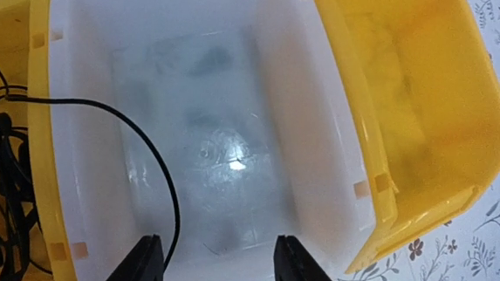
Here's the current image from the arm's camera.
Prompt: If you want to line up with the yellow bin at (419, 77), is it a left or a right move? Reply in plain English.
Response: In this image, the yellow bin at (419, 77) sits on the gripper's right.

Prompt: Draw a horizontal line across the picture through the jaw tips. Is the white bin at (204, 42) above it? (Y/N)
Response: Y.

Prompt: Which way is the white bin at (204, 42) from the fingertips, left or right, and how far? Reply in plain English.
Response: The lateral offset of the white bin at (204, 42) from the gripper fingertips is 0.4 inches to the left.

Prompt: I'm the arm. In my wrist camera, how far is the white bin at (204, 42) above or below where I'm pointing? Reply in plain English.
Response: In the gripper frame, the vertical correction needed to align with the white bin at (204, 42) is 1.4 inches up.

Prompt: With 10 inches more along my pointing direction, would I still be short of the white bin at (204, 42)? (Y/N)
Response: N

